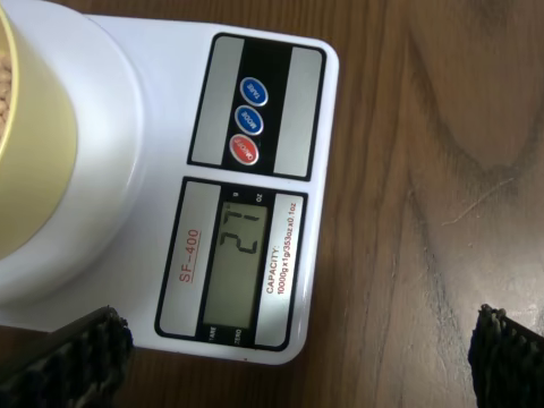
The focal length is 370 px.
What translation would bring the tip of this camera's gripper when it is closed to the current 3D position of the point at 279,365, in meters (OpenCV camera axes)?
(-0.004, 0.039, 0.070)

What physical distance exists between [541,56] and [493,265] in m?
0.11

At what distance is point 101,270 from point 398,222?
133mm

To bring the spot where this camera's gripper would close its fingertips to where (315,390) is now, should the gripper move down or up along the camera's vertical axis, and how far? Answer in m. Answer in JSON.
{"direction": "down", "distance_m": 0.048}

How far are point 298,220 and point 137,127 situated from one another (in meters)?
0.08

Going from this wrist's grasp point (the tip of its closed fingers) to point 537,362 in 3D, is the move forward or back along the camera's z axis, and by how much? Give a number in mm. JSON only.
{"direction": "back", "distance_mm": 26}

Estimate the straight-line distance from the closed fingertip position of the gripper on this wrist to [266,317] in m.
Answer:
0.06

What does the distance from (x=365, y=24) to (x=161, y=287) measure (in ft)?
0.55

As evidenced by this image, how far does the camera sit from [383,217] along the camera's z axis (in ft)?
0.56

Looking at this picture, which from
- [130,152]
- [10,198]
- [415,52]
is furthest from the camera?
[415,52]

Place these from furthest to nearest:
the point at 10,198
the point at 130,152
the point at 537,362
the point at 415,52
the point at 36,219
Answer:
the point at 415,52 → the point at 130,152 → the point at 36,219 → the point at 10,198 → the point at 537,362

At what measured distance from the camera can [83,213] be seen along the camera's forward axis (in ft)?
0.51

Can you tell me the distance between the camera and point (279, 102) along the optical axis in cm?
17.3

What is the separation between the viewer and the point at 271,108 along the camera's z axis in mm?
173

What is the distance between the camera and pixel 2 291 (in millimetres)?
155

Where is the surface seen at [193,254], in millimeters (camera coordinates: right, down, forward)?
(-33, 21, 160)

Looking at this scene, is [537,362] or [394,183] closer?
[537,362]

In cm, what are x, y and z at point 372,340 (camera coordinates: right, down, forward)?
(4.5, 6.1, 16.1)

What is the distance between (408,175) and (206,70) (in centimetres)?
10.9

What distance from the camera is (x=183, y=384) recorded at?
16.9 cm

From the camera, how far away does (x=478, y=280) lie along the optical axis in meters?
0.16

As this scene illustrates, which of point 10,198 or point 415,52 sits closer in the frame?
point 10,198

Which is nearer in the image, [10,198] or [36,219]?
[10,198]

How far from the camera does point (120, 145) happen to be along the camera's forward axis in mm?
163

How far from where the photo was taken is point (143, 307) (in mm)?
157

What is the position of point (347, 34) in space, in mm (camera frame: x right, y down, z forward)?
(41, -91, 195)

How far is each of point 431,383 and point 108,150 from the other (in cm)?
17.1
